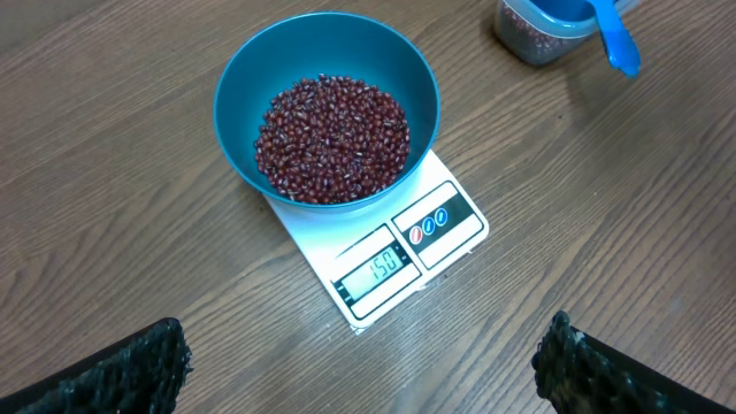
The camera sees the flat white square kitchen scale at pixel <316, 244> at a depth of 32 centimetres.
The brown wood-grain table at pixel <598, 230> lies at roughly 35 centimetres from the camera.
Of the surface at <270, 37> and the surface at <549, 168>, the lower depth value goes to the surface at <270, 37>.
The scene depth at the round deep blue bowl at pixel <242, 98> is 30 centimetres.
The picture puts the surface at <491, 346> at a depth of 32 centimetres.
